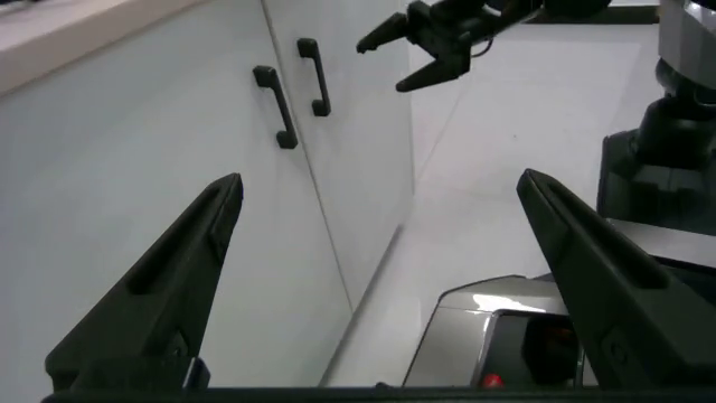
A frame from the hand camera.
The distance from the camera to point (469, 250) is 99.8 cm.
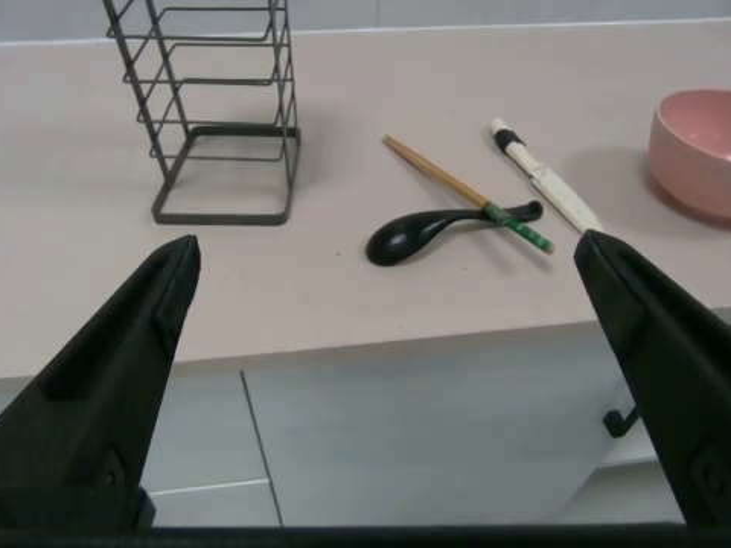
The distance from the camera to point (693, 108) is 48.5 cm.
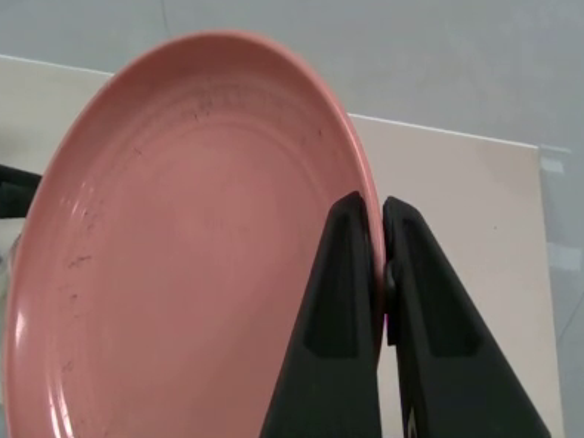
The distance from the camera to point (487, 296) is 44.8 cm.
